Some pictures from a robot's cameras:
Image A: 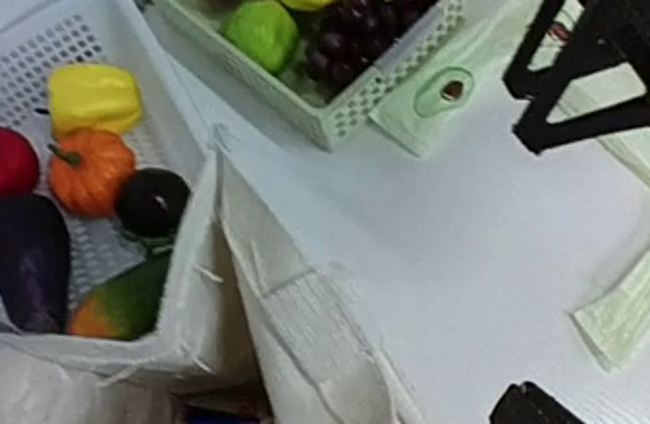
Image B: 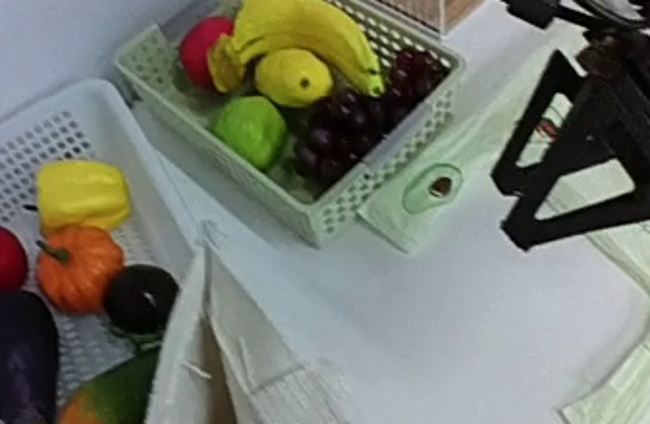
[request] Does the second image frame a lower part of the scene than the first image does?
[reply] No.
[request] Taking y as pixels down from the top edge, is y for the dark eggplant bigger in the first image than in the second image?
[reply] No.
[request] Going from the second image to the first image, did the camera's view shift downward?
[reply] Yes.
